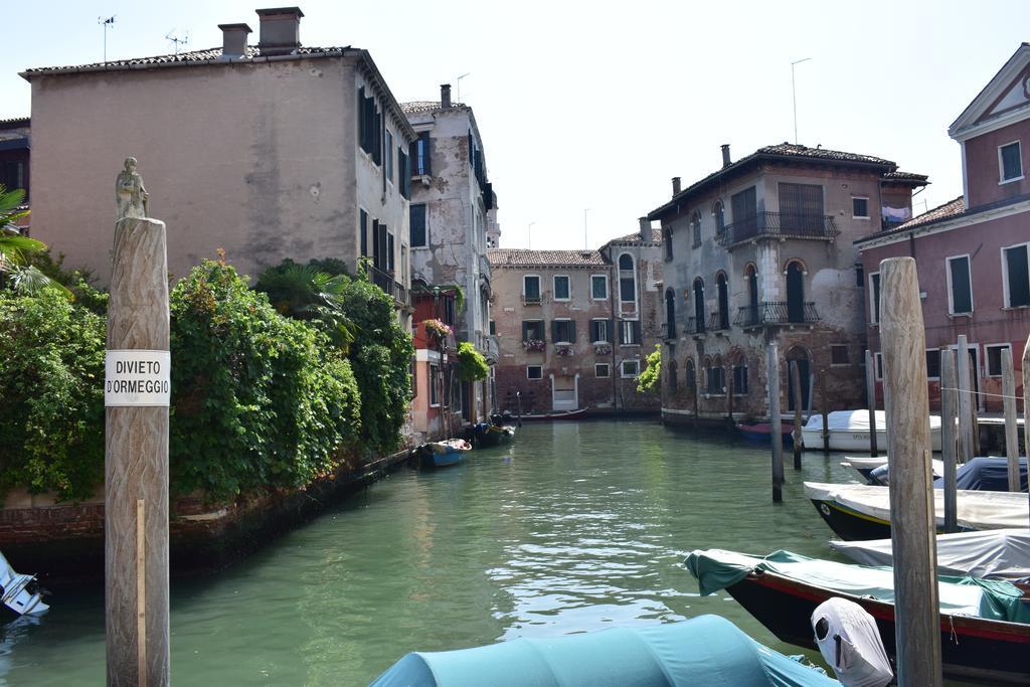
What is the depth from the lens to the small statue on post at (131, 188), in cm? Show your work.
Opposite edges: (130, 156), (132, 218)
True size across the view ≈ 33.7 cm
Apparent size = √((132 − 130)² + (218 − 156)²) = 62 px
Focal length ≈ 890 px
Depth = focal length × true size ÷ apparent size = 890 × 33.7 ÷ 62 = 483.8 cm
